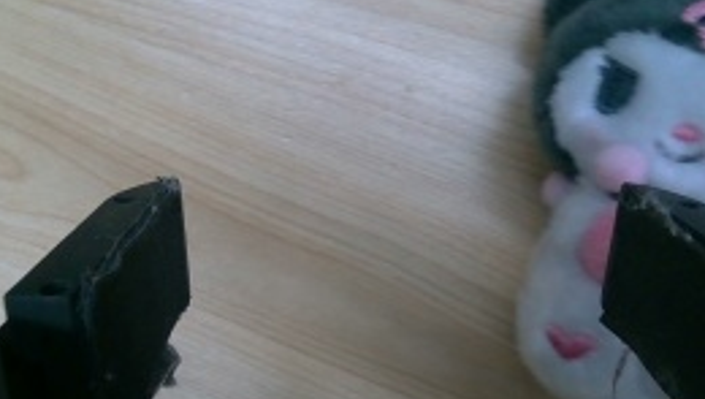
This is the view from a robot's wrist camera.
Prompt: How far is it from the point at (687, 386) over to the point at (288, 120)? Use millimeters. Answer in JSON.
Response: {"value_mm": 117}

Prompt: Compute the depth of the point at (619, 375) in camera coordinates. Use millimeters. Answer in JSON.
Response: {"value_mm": 102}

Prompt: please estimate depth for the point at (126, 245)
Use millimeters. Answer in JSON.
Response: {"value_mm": 75}

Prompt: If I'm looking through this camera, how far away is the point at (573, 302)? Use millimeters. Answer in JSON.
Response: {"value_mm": 108}

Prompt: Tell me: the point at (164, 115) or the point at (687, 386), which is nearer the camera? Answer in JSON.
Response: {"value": "point at (687, 386)"}

